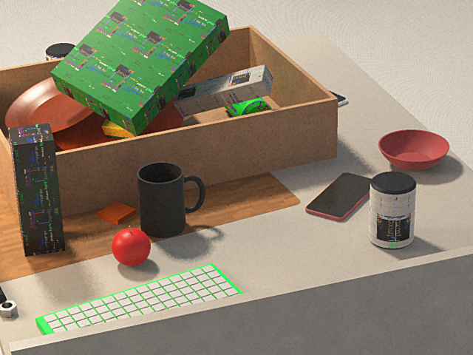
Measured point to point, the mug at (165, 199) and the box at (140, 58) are 34 cm apart.
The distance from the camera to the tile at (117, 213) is 219 cm.
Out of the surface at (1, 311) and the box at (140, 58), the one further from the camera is the box at (140, 58).
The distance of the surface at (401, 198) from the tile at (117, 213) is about 49 cm.
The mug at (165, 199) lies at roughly 210 cm from the camera.
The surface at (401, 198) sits 203 cm from the camera.
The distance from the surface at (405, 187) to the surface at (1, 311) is 66 cm.
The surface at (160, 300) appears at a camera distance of 194 cm.
